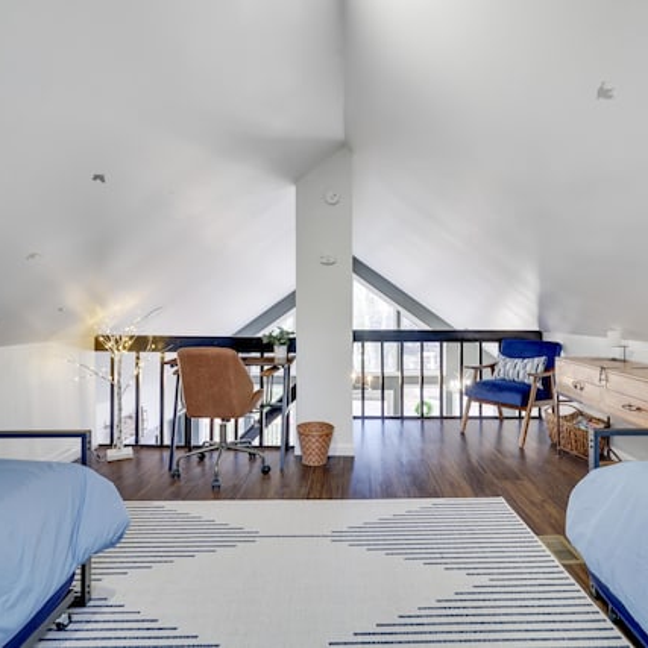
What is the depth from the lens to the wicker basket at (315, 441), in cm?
351.2
